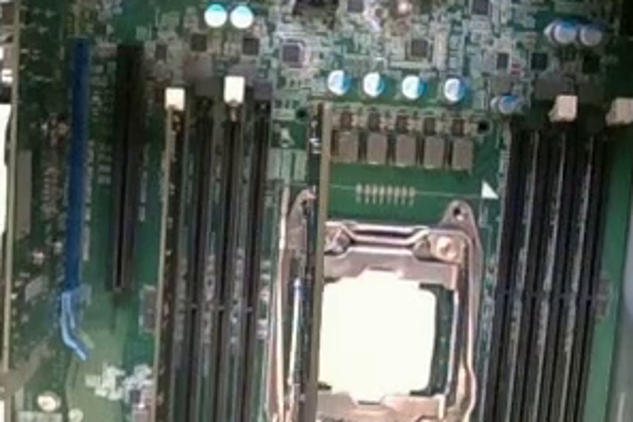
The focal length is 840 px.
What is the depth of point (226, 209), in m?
0.308
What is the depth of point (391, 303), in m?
0.307
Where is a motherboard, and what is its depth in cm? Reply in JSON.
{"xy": [150, 209], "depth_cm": 31.3}
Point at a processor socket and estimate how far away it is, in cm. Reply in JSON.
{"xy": [393, 337], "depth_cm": 30.8}
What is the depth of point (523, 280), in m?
0.312
